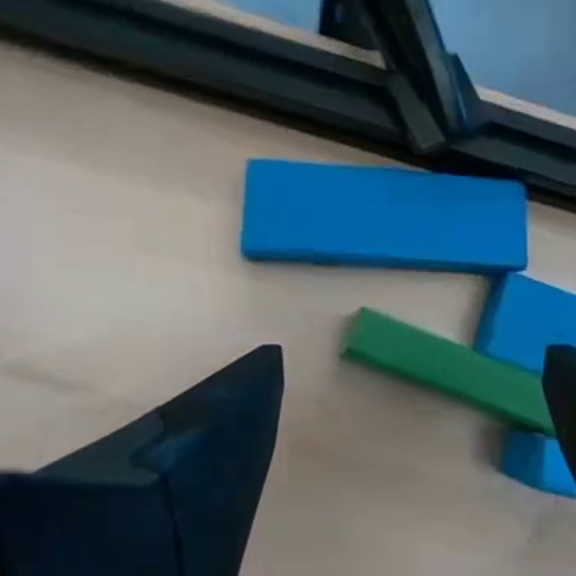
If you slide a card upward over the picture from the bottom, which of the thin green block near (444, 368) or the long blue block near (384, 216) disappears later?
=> the long blue block
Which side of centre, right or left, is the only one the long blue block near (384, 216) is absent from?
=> left
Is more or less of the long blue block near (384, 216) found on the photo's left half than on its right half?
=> less
